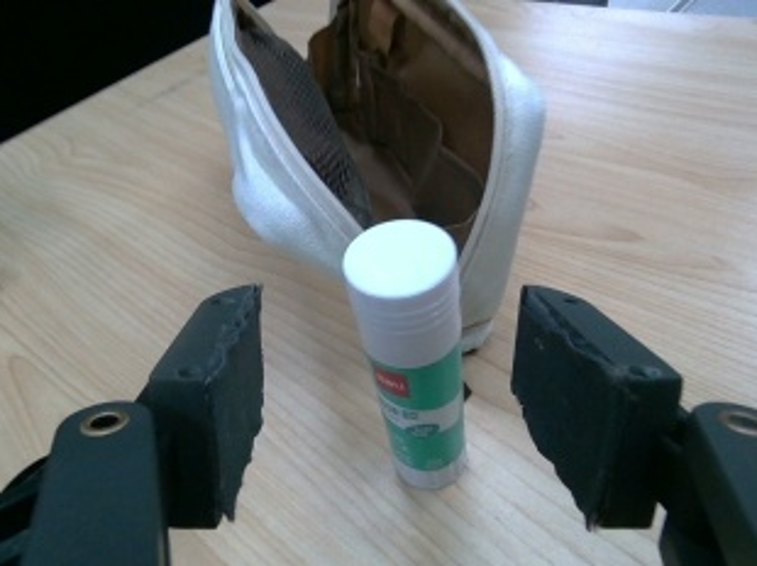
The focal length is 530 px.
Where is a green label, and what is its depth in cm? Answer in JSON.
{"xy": [421, 391], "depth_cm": 13.5}
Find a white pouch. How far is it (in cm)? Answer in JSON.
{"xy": [384, 130], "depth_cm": 30.2}
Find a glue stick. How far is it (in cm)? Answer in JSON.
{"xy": [401, 257], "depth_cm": 11.7}
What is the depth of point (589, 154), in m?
0.288
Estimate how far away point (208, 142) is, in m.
0.380
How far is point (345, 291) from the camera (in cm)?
25.0
